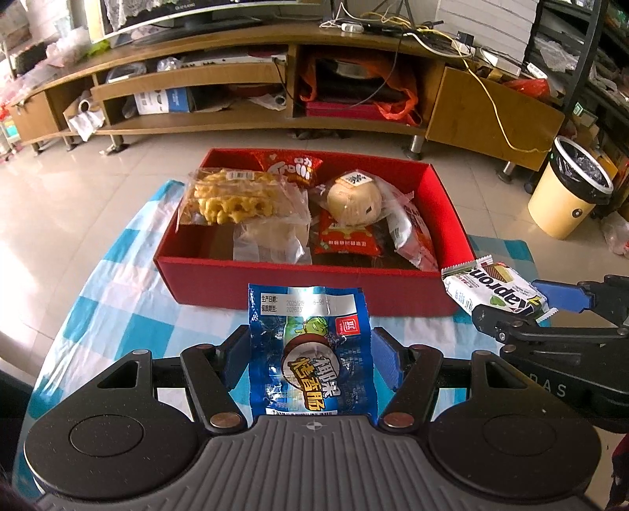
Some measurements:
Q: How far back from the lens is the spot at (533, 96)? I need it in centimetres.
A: 54.1 centimetres
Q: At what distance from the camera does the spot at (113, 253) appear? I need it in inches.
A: 12.1 inches
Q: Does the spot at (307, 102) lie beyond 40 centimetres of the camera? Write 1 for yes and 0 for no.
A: 1
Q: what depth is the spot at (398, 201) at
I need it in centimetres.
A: 31.6 centimetres
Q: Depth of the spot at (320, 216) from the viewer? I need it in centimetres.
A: 33.0 centimetres
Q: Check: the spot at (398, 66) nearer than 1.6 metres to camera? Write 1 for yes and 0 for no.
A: 1
